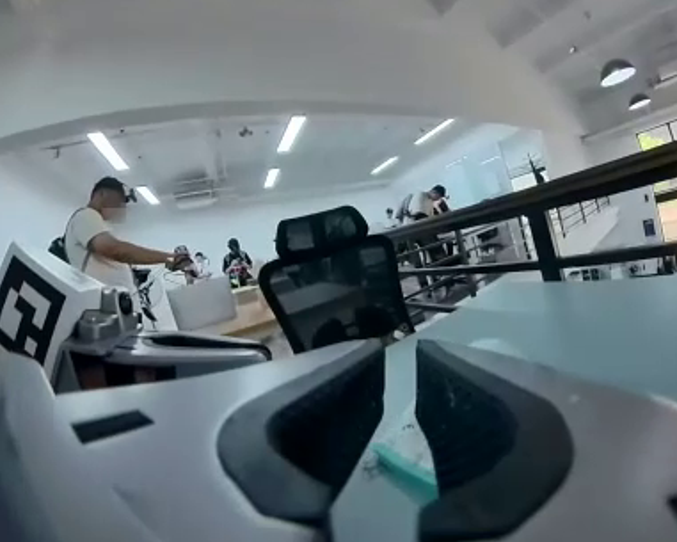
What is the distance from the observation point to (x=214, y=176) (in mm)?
5108

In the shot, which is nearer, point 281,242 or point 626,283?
point 626,283

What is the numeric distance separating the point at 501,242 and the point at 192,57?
168.21 inches

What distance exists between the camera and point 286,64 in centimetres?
181.5

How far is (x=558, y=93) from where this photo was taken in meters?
3.559

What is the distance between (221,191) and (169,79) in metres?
3.838

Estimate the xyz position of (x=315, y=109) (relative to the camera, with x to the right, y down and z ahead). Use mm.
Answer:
(-243, -1334, 2014)

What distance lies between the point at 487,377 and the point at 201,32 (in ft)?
8.672

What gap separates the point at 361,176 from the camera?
17.422ft

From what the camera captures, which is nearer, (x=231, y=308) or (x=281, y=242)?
(x=281, y=242)

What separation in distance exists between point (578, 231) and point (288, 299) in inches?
197.08

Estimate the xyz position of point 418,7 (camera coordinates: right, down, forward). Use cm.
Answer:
(87.3, -330.6, 227.5)

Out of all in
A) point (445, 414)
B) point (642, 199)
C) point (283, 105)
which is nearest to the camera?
point (445, 414)

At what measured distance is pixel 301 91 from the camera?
1865 mm

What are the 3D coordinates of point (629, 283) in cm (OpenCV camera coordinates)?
(59.0, 6.6, 36.9)

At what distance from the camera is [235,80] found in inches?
66.37

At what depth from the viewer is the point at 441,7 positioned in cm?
222.4

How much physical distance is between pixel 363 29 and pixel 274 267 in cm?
267.8

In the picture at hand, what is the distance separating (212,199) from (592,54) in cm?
786.4

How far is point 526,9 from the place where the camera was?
6.729 ft

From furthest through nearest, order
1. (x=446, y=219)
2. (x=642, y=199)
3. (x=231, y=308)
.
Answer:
1. (x=642, y=199)
2. (x=231, y=308)
3. (x=446, y=219)

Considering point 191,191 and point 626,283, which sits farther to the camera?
point 191,191

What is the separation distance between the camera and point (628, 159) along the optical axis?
0.348 metres
